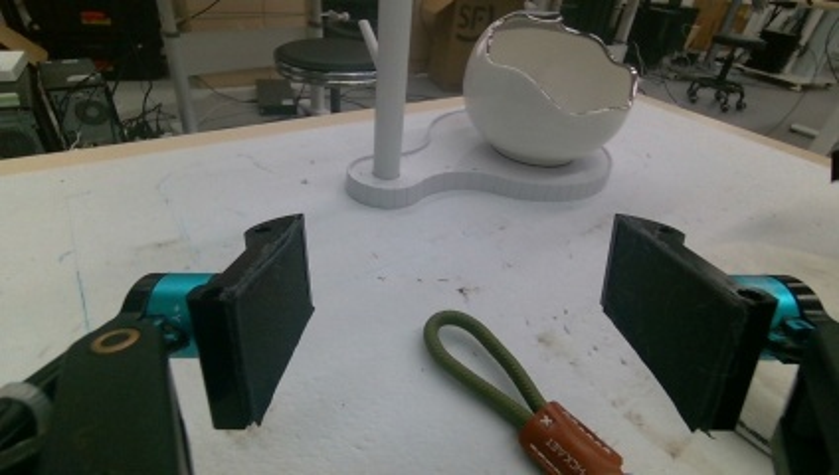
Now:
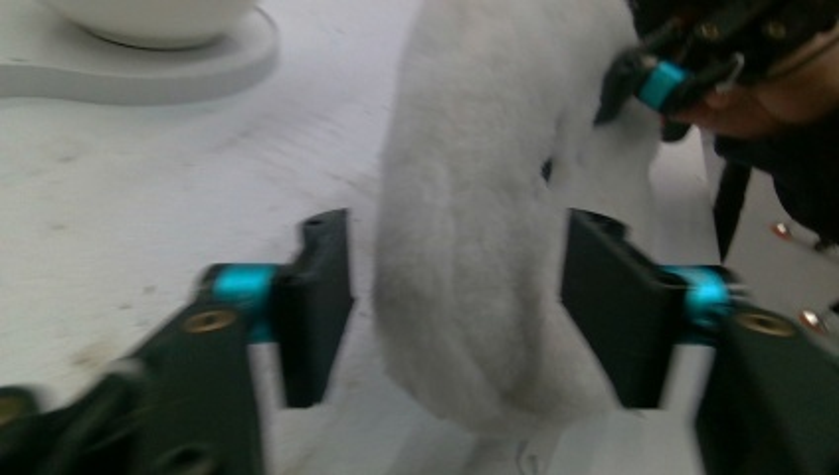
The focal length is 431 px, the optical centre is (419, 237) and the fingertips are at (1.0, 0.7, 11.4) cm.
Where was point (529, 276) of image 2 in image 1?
out of view
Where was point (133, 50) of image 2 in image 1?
[523, 165]
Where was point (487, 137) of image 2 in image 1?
out of view
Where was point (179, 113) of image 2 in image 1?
[552, 208]
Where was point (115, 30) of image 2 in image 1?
[515, 151]
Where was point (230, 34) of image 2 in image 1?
[579, 158]
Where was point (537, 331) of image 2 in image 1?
out of view
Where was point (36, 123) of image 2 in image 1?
[481, 205]
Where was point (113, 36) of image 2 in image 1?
[513, 155]
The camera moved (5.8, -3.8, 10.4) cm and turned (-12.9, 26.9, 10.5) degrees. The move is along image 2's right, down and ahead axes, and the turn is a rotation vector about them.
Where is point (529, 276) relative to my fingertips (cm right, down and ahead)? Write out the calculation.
Match in image 1: out of view, so can't triangulate
Depth by eye ~ 11.2 cm
Right of the camera = (x - centre x) * depth / focal length = (529 - 419) * 11.2 / 431 = 2.9 cm
Down from the camera = (y - centre y) * depth / focal length = (276 - 237) * 11.2 / 431 = 1.0 cm
From the fingertips = (right, down, depth) - fingertips = (2.9, 1.0, 11.2) - (1.0, 0.7, 11.4) = (1.9, 0.3, -0.2) cm
Would the fingertips close on that exact spot? yes
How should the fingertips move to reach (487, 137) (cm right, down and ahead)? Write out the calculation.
Match in image 1: out of view, so can't triangulate
Depth by eye ~ 12.1 cm
Right of the camera = (x - centre x) * depth / focal length = (487 - 419) * 12.1 / 431 = 1.9 cm
Down from the camera = (y - centre y) * depth / focal length = (137 - 237) * 12.1 / 431 = -2.8 cm
From the fingertips = (right, down, depth) - fingertips = (1.9, -2.8, 12.1) - (1.0, 0.7, 11.4) = (0.9, -3.5, 0.7) cm
Would the fingertips close on that exact spot? no
